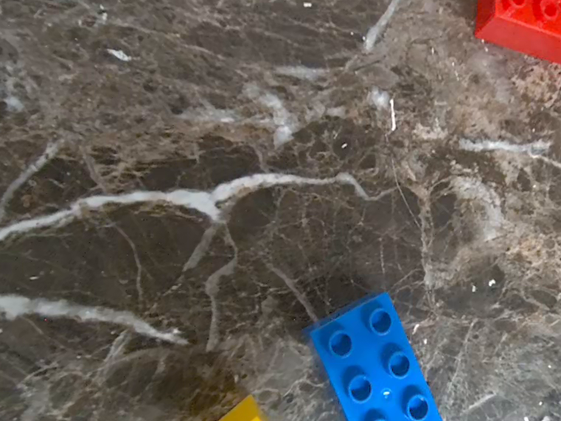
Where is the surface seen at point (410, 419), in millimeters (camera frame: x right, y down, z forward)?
(47, 71, 169)

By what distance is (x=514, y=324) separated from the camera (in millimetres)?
198

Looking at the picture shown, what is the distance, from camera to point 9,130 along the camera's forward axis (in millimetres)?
191

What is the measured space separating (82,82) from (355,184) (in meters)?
0.10

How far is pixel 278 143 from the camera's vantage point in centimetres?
20.0

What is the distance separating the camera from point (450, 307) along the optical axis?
0.644 feet

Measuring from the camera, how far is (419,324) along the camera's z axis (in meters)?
0.19

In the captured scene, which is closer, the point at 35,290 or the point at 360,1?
the point at 35,290

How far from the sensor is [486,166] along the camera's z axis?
207 mm

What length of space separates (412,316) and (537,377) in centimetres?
6.5

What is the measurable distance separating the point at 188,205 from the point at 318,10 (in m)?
0.09

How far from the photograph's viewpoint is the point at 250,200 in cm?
19.5

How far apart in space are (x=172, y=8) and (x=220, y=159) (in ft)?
0.18

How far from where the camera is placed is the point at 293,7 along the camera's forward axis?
0.684 feet

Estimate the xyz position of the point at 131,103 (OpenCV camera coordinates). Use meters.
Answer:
(-0.050, -0.035, 0.196)

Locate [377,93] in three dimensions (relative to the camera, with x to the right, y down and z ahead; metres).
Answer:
(0.042, -0.046, 0.207)

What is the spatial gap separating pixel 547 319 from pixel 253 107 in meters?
0.15

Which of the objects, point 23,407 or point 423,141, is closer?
point 23,407

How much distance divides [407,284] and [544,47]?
12.0cm

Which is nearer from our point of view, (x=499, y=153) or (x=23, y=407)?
(x=23, y=407)

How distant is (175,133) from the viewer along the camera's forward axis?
0.20m
